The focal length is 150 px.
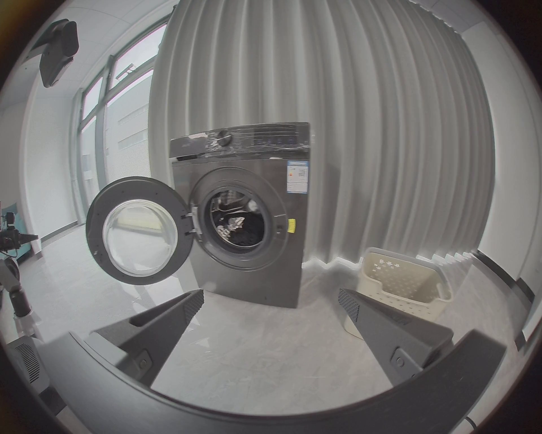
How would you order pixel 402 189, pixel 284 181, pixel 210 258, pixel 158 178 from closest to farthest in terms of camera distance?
pixel 284 181, pixel 210 258, pixel 402 189, pixel 158 178

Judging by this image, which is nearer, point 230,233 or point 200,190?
point 200,190

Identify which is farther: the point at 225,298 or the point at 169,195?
the point at 225,298

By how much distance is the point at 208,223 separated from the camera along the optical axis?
0.637m

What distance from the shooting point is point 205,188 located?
0.562 m

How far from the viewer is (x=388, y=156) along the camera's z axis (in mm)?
738

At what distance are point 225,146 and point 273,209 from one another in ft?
0.930

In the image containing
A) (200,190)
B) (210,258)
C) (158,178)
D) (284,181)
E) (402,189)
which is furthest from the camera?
(158,178)

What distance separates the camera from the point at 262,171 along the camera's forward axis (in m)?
0.489

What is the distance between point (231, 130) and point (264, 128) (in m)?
0.119

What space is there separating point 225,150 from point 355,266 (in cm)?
112.6

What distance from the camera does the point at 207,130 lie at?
2.816ft

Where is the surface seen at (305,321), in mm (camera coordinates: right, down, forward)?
(166, 509, 614)

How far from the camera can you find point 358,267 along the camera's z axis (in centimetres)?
98.1

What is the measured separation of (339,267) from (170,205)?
1.117 meters

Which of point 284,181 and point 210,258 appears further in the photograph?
point 210,258

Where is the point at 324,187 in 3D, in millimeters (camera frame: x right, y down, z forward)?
(348, -189, 910)

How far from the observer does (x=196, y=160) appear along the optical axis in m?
0.521

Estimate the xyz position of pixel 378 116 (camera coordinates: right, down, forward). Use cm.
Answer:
(64.6, -60.3, 65.4)

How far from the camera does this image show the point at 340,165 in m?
0.811

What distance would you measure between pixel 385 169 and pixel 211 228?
3.570 feet

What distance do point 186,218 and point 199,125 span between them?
721mm

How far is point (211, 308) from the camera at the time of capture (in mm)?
678
